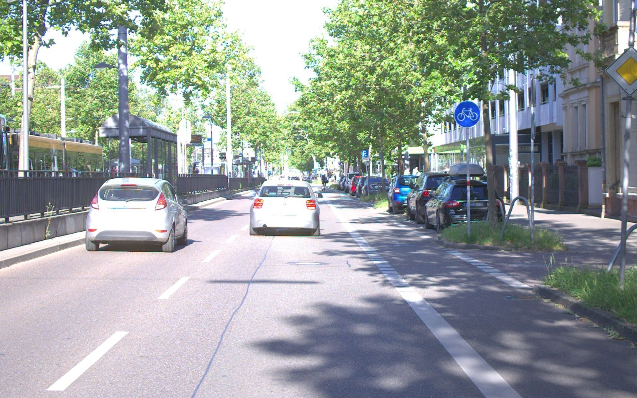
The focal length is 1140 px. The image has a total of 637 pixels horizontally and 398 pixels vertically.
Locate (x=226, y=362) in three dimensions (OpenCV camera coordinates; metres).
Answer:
(-0.74, 1.37, 9.39)

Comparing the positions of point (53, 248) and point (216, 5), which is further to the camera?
point (216, 5)

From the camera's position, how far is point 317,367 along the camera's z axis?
911cm

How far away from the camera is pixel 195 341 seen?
1044 centimetres

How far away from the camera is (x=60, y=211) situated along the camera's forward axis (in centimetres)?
2421

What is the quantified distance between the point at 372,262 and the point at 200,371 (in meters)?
10.8

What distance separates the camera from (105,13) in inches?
1115

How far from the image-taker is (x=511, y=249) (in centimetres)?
2380

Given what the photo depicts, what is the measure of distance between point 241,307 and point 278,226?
15106 millimetres

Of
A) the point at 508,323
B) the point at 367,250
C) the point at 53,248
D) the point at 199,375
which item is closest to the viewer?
the point at 199,375

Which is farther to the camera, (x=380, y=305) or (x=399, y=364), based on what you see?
(x=380, y=305)

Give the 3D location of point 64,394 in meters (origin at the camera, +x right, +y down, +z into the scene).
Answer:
(-1.75, 1.38, 7.90)

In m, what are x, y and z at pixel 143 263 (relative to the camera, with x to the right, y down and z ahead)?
(-2.81, 1.11, 18.50)

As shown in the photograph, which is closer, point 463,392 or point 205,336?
point 463,392

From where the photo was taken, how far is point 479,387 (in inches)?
328

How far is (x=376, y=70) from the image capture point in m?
45.5

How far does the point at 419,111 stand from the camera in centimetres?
4939

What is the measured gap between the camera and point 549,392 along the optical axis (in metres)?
8.30

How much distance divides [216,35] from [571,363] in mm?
48525

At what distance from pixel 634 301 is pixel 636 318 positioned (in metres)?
0.43

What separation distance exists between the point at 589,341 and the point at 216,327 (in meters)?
3.63

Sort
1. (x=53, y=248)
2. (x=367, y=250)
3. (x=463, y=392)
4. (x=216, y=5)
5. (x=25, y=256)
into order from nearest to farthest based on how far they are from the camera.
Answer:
(x=463, y=392) < (x=25, y=256) < (x=53, y=248) < (x=367, y=250) < (x=216, y=5)

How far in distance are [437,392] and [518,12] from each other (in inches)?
755
